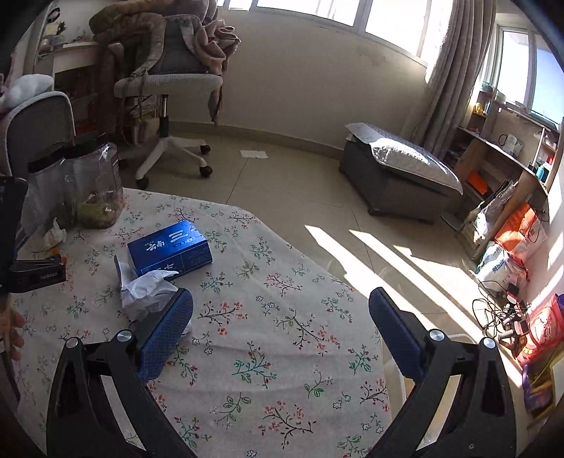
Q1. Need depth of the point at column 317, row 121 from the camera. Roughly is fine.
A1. Depth: 145 centimetres.

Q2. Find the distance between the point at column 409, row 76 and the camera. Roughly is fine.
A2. Estimated at 112 centimetres.

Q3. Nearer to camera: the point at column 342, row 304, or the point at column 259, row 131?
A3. It's the point at column 342, row 304.

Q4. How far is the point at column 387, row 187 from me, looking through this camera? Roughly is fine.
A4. Depth: 93 centimetres.

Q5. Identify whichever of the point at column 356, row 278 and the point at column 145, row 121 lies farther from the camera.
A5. The point at column 145, row 121 is farther.

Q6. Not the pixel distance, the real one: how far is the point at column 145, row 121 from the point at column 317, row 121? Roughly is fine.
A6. I get 125 centimetres.

